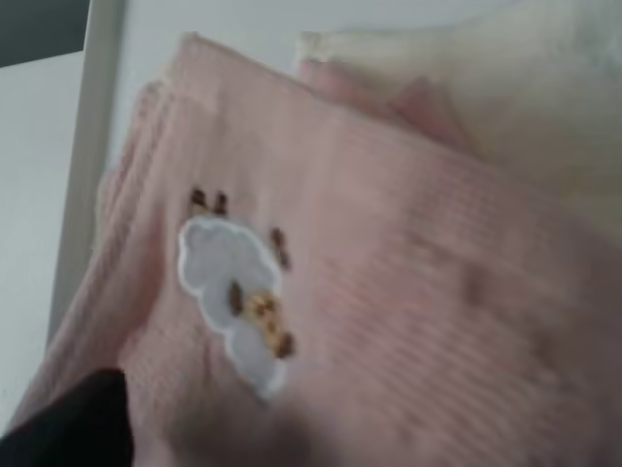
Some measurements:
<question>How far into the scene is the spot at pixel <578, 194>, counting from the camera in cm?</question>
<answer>~16.0 cm</answer>
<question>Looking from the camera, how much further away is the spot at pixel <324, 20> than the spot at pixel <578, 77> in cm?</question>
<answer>~4.4 cm</answer>
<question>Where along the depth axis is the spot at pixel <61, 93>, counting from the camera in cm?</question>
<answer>~28.5 cm</answer>
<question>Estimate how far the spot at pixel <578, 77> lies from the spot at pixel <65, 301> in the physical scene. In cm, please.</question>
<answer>~23.3 cm</answer>
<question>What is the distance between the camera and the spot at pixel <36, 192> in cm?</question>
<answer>~29.5 cm</answer>
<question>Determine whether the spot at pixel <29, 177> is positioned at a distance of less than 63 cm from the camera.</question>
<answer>yep</answer>
